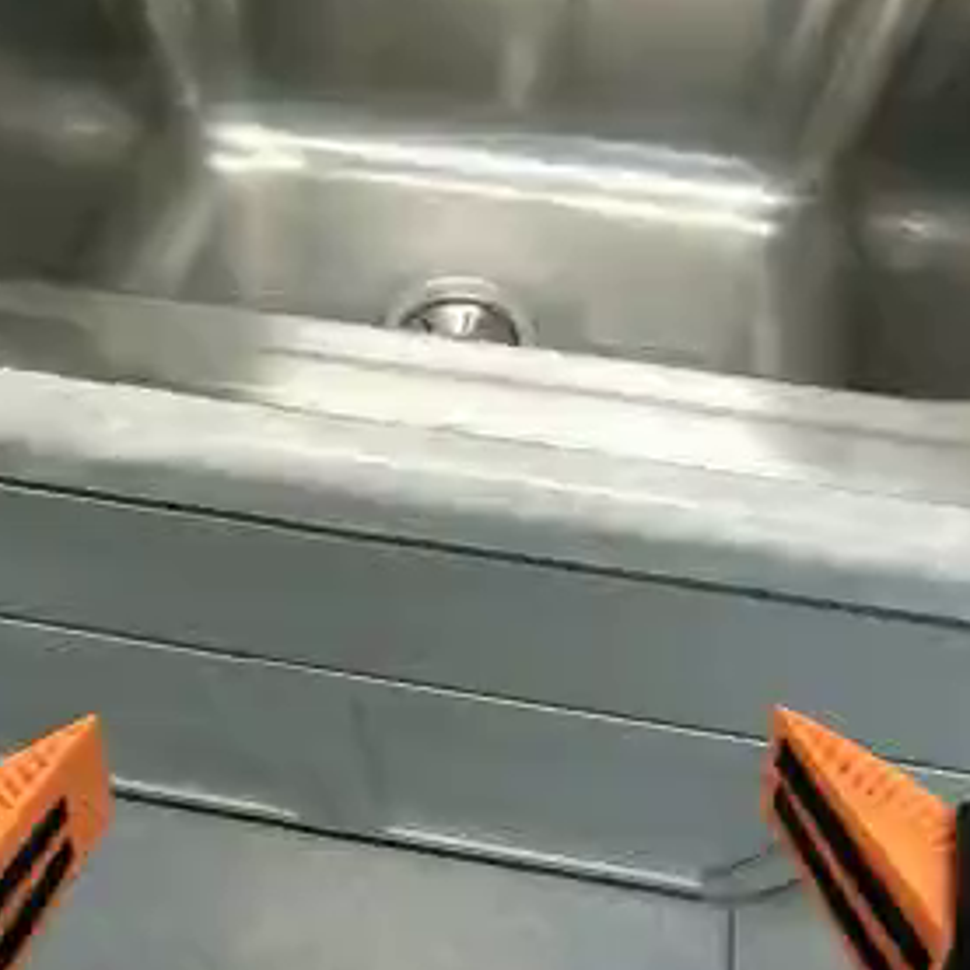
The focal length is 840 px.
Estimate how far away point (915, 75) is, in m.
0.495
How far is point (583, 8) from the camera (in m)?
0.553
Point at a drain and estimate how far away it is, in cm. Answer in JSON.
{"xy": [446, 306], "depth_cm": 57.3}
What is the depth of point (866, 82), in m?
0.534
